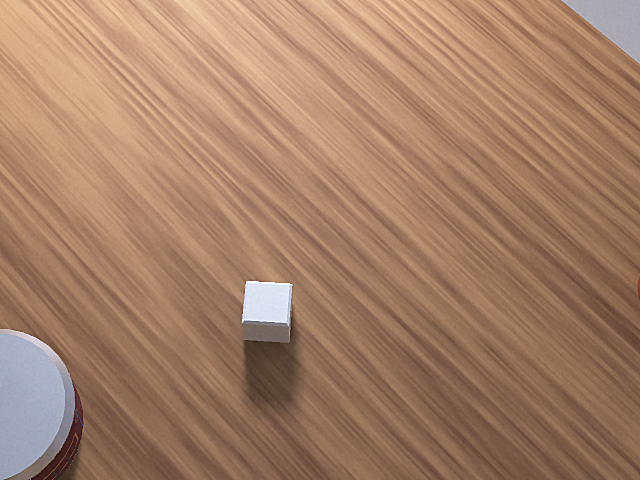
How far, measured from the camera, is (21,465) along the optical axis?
57.6 cm

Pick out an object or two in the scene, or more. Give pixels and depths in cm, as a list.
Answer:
- cube [267,311]: 62.7 cm

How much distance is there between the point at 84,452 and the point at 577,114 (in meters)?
0.34

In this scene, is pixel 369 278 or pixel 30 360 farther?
pixel 369 278

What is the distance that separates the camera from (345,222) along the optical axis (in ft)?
2.23

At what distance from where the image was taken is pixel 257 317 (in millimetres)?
625

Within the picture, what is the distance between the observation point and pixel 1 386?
1.950 ft

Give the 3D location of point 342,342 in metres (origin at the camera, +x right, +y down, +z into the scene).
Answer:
(0.012, 0.054, 0.646)

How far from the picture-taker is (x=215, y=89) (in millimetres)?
718

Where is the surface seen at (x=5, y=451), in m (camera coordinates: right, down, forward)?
(-0.149, 0.100, 0.579)

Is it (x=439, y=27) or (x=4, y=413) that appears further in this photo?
(x=439, y=27)

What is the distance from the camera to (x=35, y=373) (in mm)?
598

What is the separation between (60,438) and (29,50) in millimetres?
258

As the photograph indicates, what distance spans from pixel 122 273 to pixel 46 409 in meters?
0.10

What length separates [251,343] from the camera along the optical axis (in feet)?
2.12

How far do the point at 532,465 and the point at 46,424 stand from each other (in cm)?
24.2

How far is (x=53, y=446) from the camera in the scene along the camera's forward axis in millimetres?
582

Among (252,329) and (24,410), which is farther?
(252,329)
